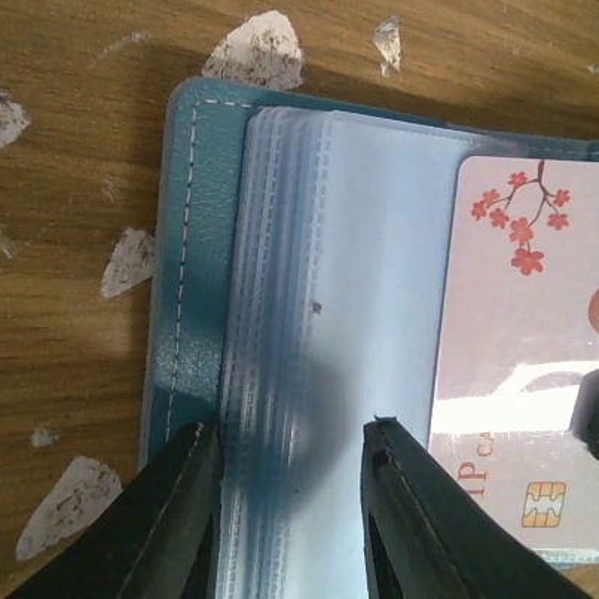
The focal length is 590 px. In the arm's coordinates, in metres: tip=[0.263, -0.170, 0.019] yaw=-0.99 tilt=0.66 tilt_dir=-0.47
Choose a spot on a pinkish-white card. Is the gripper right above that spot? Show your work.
Pinkish-white card: at (583, 265)
Going straight down, the gripper lands at: (290, 457)
Error right in the picture: about 0.059 m
Error up in the picture: about 0.027 m
Picture right, in the arm's axes = (cos(yaw), sin(yaw)) = (cos(-0.99), sin(-0.99)) = (0.549, -0.836)
Picture up, in the arm's axes = (-sin(yaw), cos(yaw)) = (0.836, 0.549)
Move = error right * picture right + error up * picture up = 0.059 * (0.549, -0.836) + 0.027 * (0.836, 0.549) = (0.055, -0.035) m
New position = tip + move = (0.263, -0.170) + (0.055, -0.035) = (0.318, -0.205) m
Distance to move = sqrt(0.055^2 + (-0.035)^2) = 0.065 m
Lined up (within 0.02 m)? 0.065 >= 0.02, so no
